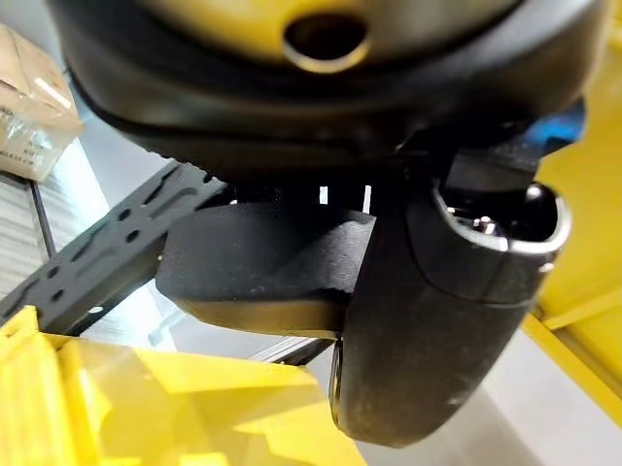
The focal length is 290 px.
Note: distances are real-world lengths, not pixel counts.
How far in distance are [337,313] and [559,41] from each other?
6.7cm

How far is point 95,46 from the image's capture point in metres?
0.043

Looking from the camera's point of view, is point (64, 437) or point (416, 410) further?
point (64, 437)

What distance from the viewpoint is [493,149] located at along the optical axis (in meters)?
0.052

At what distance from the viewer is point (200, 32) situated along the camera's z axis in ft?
0.136

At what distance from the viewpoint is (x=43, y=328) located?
155 mm

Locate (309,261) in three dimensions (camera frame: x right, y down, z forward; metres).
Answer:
(-0.004, 0.004, 0.074)

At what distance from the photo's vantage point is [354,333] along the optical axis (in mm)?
73

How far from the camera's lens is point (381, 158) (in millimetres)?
57

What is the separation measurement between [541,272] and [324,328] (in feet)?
0.172

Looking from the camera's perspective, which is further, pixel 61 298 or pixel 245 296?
pixel 61 298

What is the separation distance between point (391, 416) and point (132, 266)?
0.153 metres

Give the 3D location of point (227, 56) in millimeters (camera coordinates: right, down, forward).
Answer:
(-15, -29, 44)

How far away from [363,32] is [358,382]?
75 mm

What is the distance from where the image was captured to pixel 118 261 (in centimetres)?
16.0

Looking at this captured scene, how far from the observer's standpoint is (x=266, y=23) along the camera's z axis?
0.131 ft

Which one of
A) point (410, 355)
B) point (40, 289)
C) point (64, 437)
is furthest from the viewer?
point (40, 289)

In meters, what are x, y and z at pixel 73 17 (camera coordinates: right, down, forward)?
(-0.037, -0.034, 0.041)

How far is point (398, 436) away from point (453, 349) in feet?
0.128

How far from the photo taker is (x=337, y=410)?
90 mm

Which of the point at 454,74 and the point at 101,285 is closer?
the point at 454,74

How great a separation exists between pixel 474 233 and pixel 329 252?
3.4 cm

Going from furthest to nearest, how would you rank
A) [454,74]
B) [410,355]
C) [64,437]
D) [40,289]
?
[40,289], [64,437], [410,355], [454,74]
